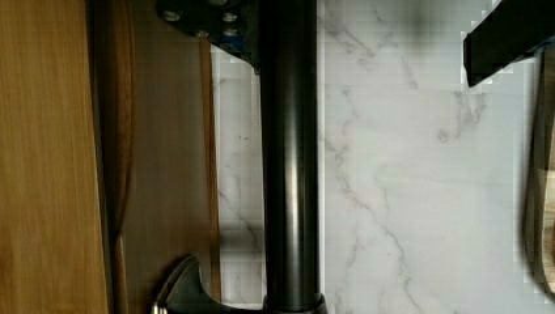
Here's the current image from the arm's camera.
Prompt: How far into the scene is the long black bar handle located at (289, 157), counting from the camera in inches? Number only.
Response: 6

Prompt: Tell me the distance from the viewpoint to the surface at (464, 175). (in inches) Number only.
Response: 9

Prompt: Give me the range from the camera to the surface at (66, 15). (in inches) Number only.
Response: 4

